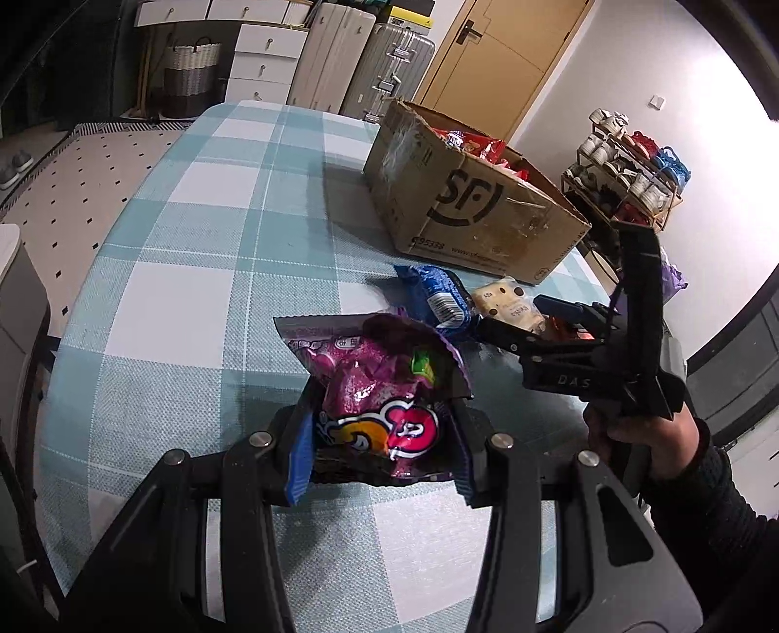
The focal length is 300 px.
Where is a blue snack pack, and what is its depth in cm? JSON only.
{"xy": [439, 300], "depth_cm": 20.0}
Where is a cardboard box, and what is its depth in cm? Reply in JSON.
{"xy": [450, 207], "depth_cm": 22.1}
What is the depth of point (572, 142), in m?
1.656
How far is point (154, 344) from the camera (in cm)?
13.3
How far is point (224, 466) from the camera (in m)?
0.061
